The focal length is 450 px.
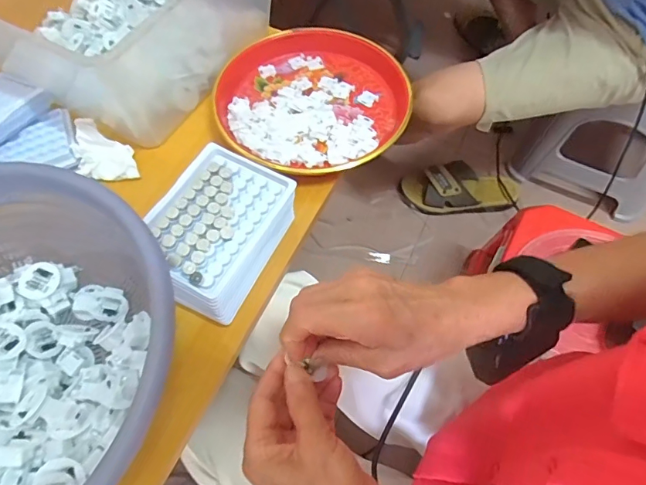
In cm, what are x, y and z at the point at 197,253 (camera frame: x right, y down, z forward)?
(-10.4, 0.9, 37.3)

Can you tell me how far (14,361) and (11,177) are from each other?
0.150 m

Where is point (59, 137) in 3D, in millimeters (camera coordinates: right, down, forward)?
(-289, -115, 493)

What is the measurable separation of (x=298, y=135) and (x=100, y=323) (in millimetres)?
277

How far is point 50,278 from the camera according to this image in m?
0.392

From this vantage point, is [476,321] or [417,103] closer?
[476,321]

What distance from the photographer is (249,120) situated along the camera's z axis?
1.662 feet

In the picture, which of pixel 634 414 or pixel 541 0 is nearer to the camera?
pixel 634 414

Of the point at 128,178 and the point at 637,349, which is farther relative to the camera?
the point at 128,178

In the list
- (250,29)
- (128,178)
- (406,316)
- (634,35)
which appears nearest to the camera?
(406,316)

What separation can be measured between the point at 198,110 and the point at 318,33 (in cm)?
18.0

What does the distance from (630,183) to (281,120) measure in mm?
826

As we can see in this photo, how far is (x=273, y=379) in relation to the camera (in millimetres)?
302

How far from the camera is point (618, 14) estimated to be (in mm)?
717

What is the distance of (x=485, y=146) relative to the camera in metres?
1.099

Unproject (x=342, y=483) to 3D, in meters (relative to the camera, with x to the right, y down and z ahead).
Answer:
(0.011, 0.131, 0.243)

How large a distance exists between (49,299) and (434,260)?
2.477ft

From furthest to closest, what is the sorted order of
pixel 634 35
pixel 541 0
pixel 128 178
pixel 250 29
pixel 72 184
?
1. pixel 541 0
2. pixel 634 35
3. pixel 250 29
4. pixel 128 178
5. pixel 72 184

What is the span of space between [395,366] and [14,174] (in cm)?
32.1

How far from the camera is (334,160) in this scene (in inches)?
19.17

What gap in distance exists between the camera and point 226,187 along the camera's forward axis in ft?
1.321

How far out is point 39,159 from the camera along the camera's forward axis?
0.481m

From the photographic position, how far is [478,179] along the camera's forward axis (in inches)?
41.47
